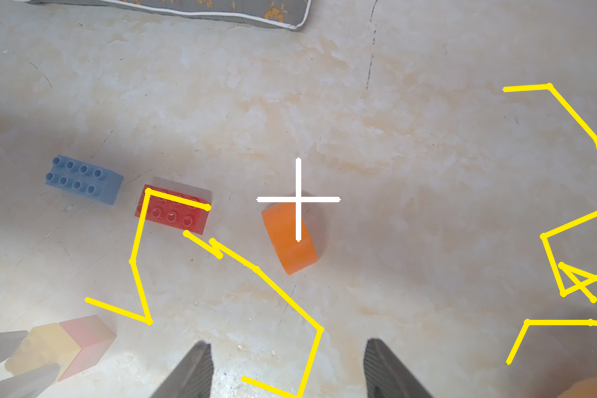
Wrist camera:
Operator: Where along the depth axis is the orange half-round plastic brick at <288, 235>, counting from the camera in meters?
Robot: About 0.222 meters.
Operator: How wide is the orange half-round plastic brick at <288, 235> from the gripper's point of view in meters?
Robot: About 0.032 meters.
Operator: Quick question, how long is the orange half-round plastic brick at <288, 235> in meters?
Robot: About 0.060 meters.
